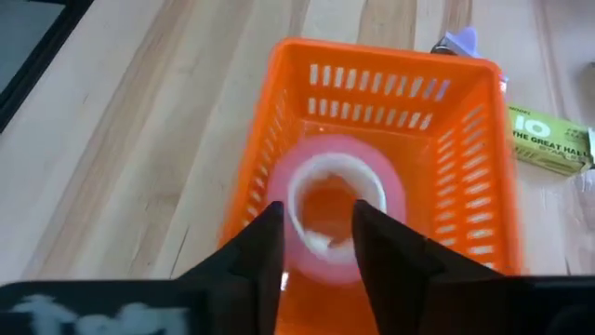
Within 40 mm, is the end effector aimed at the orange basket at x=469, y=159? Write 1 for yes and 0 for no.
0
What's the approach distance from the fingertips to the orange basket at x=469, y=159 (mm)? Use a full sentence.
Ignoring sideways offset, the orange basket at x=469, y=159 is ahead of the fingertips along the gripper's pointing direction by 46 mm.
